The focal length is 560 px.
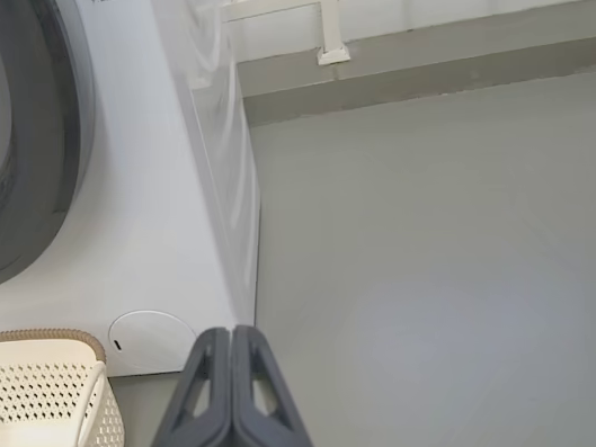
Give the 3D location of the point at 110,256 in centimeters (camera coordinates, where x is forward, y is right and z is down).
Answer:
(53.7, -18.8, 3.2)

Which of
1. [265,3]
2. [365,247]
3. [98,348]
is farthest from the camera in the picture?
[265,3]

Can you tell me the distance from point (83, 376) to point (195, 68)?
352 mm

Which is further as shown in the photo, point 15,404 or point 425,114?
point 425,114

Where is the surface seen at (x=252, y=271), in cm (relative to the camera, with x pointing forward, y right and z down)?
(71.2, -6.0, 6.2)

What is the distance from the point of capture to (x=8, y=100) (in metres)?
0.406

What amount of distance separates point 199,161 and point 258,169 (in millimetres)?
584

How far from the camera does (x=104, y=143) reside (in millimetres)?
465

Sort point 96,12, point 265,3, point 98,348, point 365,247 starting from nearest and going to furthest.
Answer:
1. point 96,12
2. point 98,348
3. point 365,247
4. point 265,3

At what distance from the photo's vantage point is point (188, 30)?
1.657 ft

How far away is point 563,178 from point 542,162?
57 mm

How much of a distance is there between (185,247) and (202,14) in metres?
0.247

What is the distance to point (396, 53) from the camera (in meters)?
1.274

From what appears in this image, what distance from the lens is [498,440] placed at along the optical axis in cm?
54.5

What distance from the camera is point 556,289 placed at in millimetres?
703

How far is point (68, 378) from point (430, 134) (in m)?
0.785

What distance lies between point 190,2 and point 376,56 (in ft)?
2.657

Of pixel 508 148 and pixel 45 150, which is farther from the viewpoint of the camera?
pixel 508 148

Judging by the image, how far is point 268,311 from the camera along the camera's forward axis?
28.87 inches

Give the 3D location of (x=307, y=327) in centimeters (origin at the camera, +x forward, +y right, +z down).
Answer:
(70.3, 0.9, 12.9)

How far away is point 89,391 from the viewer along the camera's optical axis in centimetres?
47.7

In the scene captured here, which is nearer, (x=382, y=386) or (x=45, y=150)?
(x=45, y=150)

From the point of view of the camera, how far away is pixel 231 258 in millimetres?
574
